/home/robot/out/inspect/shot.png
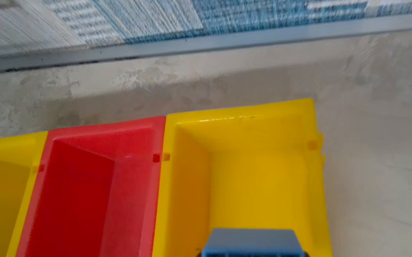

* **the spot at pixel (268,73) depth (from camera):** 28.1 centimeters
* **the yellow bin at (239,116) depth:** 19.0 centimeters
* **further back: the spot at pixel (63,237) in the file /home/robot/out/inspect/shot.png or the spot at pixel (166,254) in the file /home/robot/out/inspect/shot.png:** the spot at pixel (63,237) in the file /home/robot/out/inspect/shot.png
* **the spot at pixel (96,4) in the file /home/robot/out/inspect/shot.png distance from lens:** 35.9 centimeters
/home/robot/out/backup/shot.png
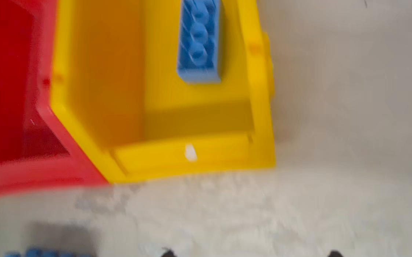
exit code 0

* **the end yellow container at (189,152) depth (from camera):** 16.9 centimeters
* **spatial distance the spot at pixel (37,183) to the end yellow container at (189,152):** 12.8 centimeters
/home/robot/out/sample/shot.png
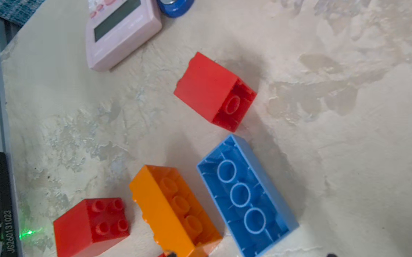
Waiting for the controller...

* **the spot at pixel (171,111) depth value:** 21.9 centimeters
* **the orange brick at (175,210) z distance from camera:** 16.4 centimeters
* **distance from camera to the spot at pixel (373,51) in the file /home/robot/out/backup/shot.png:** 18.0 centimeters
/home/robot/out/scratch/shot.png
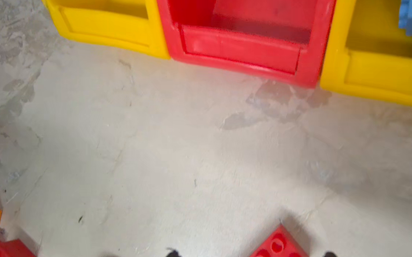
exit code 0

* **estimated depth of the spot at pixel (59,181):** 28.0 centimeters
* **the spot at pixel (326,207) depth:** 17.8 centimeters
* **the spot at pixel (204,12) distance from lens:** 22.6 centimeters
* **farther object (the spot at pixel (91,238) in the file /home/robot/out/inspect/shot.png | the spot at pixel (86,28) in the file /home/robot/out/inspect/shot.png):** the spot at pixel (86,28) in the file /home/robot/out/inspect/shot.png
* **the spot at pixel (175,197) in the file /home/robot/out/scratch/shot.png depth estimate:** 22.8 centimeters
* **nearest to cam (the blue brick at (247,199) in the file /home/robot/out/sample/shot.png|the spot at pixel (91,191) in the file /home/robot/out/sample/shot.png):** the blue brick at (247,199) in the file /home/robot/out/sample/shot.png
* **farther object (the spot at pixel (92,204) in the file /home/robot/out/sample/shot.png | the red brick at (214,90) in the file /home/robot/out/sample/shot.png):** the spot at pixel (92,204) in the file /home/robot/out/sample/shot.png
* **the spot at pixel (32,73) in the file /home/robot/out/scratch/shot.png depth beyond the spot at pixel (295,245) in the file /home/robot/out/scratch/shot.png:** 15.1 centimeters
